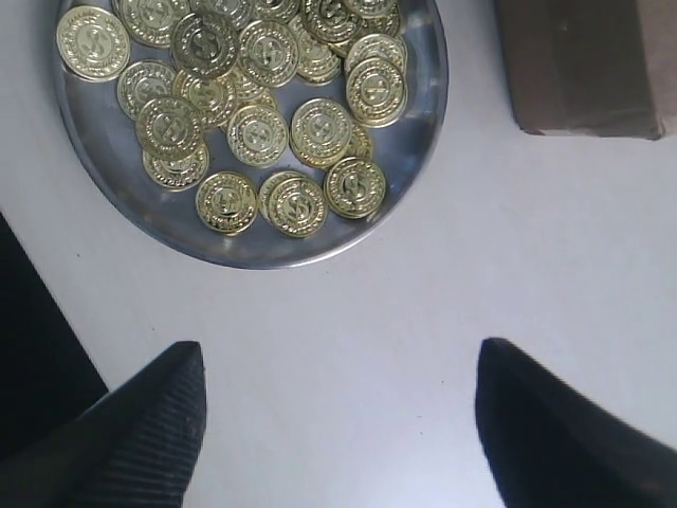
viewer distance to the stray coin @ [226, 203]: 290 mm
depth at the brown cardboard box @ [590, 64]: 241 mm
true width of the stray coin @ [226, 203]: 33 mm
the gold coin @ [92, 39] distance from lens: 258 mm
